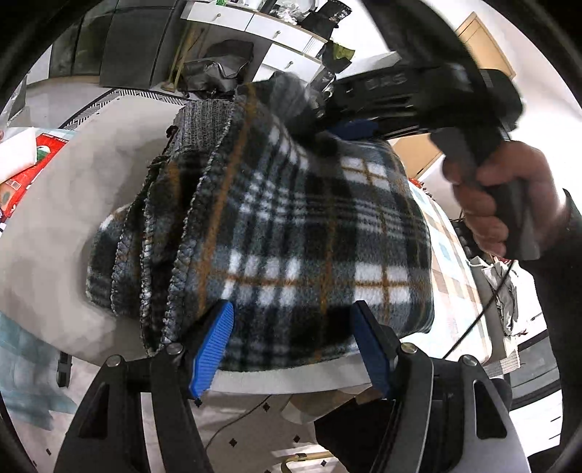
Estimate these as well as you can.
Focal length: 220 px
Operator: Which lies at a shorter distance from the camera: the spot at (433, 163) or the spot at (174, 378)?
Robot: It's the spot at (174, 378).
Operator: Looking at this photo, what's the depth of the spot at (155, 371)?
Robot: Around 5.8cm.
Operator: Could you check if the spot at (399, 380) is closer to the camera than 3.7cm? (yes/no)
Robot: no
Operator: So how far away from us is the spot at (203, 348) in this picture?
Robot: I'd say 7.3cm.
Operator: The spot at (160, 364): less than 3cm from camera? (yes/no)
Robot: no
Operator: How far away does the spot at (188, 356) sit from the point where this was shot?
Robot: About 6.8cm from the camera.
